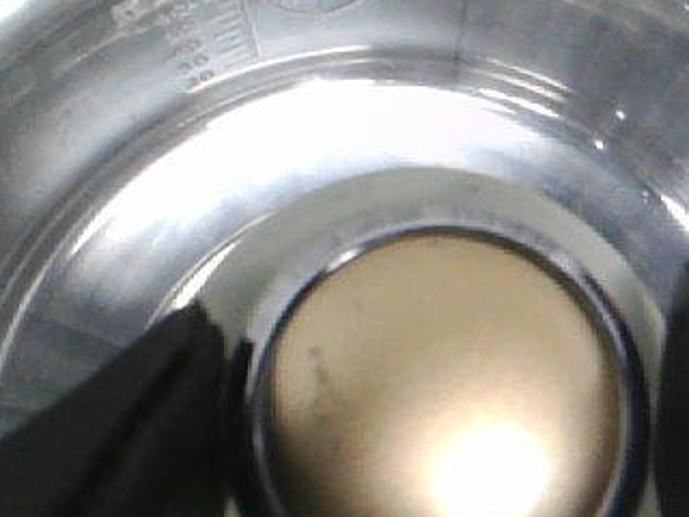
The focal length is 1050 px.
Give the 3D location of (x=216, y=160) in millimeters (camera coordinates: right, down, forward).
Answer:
(-29, -23, 248)

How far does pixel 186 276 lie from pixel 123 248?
0.051 ft

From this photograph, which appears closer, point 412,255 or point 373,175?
point 412,255

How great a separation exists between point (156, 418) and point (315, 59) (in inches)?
6.30

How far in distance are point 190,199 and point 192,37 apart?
0.040 meters

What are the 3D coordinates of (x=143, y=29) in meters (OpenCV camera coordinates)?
(-0.041, -0.047, 0.219)

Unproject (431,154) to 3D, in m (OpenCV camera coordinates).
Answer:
(0.021, -0.025, 0.253)

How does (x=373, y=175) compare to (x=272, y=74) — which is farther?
(x=272, y=74)

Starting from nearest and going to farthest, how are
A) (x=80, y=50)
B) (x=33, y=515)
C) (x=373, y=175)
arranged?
(x=33, y=515)
(x=373, y=175)
(x=80, y=50)

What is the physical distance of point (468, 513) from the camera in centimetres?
10.5

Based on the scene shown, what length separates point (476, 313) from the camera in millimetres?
111

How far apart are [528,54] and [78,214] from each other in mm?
105

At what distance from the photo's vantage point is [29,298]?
9.34 inches

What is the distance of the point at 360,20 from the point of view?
0.234m

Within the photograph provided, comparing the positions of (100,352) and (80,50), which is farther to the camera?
(100,352)

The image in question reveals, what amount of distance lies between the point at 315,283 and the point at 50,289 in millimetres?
139

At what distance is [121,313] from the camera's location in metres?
0.248

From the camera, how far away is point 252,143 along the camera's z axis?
250mm

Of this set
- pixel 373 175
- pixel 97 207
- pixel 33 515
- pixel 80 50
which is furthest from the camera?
pixel 97 207

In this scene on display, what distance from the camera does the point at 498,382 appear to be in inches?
4.25

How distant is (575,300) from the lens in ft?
0.362

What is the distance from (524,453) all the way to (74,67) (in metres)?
0.144

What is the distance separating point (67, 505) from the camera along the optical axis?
81 millimetres
